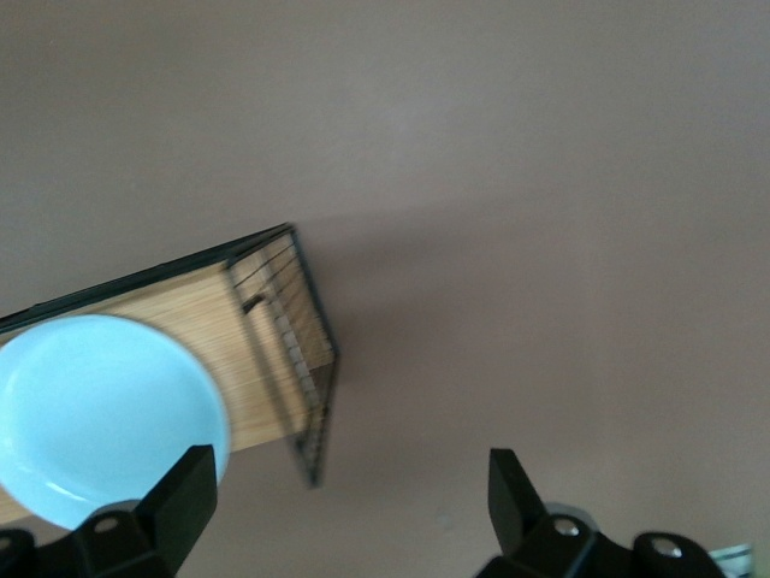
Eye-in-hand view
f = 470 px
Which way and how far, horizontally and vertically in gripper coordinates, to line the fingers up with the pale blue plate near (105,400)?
8.3 in to the left, then 1.9 in down
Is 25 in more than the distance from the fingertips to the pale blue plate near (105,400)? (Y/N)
Y
